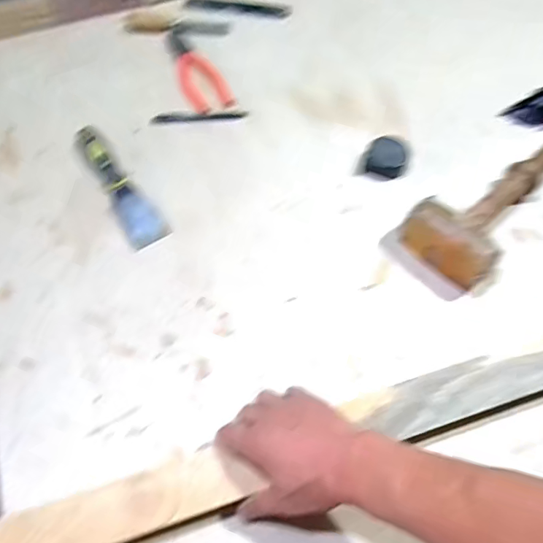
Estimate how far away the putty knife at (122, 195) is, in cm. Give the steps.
Edge pixels: (80, 130), (155, 242)
Physical size parallel to the image plane ≈ 17.7 cm
Apparent size = √((155 − 80)² + (242 − 130)²) = 135 px
Focal length ≈ 470 px
Depth = focal length × physical size ÷ apparent size = 470 × 17.7 ÷ 135 = 61.6 cm
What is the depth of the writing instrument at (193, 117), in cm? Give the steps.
Edge pixels: (151, 119), (248, 114)
Physical size parallel to the image plane ≈ 14.3 cm
Apparent size = √((248 − 151)² + (119 − 114)²) = 97 px
Depth = focal length × physical size ÷ apparent size = 470 × 14.3 ÷ 97 = 69.3 cm
